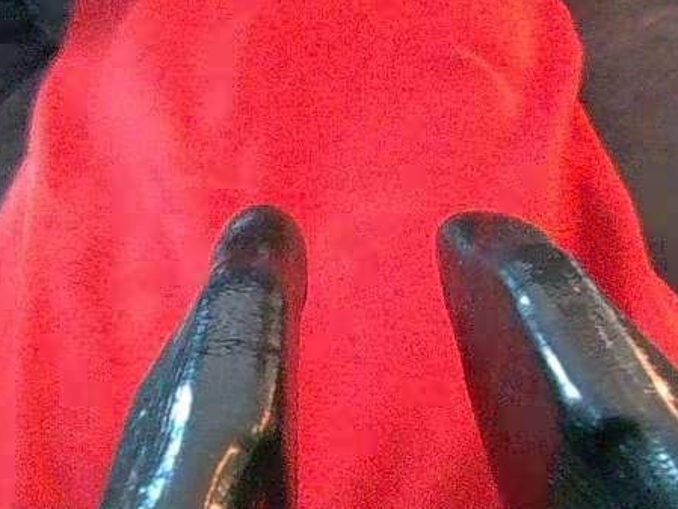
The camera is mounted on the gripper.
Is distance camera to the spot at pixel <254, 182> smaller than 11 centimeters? No.
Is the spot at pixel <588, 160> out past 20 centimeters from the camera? Yes.
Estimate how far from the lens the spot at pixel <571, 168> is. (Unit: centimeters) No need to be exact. Approximately 26 centimeters.
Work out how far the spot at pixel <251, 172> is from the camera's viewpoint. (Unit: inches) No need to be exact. Estimated at 10 inches.
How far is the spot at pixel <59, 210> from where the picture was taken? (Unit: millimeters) About 298 millimeters.
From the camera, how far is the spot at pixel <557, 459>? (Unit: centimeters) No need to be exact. It's about 6 centimeters away.
